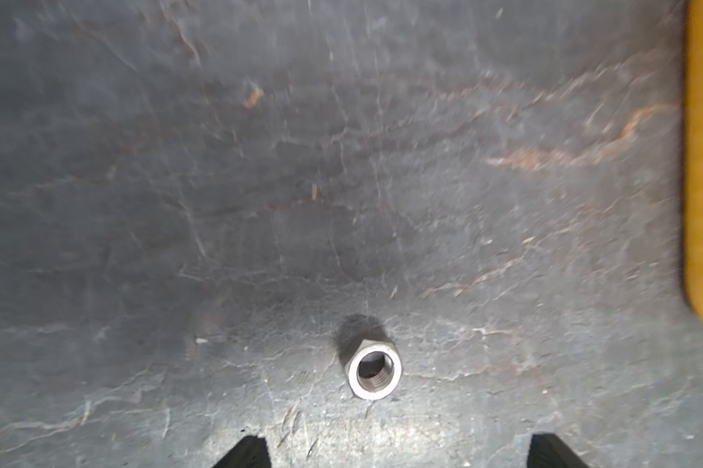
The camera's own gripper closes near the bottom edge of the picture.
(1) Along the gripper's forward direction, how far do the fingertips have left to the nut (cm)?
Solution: About 5.2 centimetres, forward only.
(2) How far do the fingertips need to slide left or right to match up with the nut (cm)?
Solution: Should be 0.8 centimetres left.
